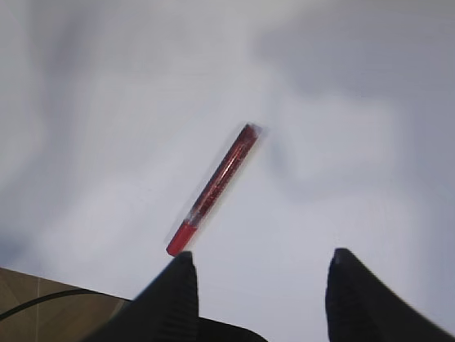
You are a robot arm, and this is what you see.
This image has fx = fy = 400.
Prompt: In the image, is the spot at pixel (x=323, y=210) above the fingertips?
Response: Yep.

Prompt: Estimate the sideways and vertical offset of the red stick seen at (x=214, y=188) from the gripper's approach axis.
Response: Move the gripper 3.3 cm left and 7.1 cm down.

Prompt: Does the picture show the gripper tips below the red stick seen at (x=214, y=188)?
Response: Yep.

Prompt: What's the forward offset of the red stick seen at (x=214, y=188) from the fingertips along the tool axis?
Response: Close to 19.7 cm.

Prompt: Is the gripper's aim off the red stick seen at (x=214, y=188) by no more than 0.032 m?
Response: nope

